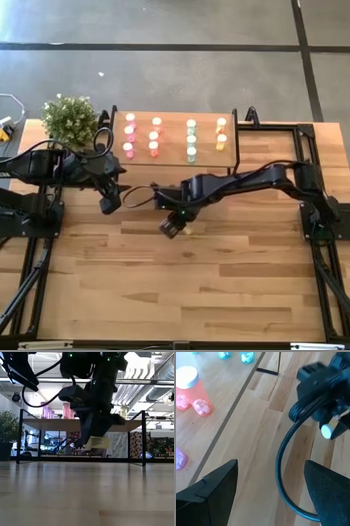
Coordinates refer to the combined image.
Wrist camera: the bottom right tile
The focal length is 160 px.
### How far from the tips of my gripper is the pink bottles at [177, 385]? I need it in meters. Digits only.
0.133

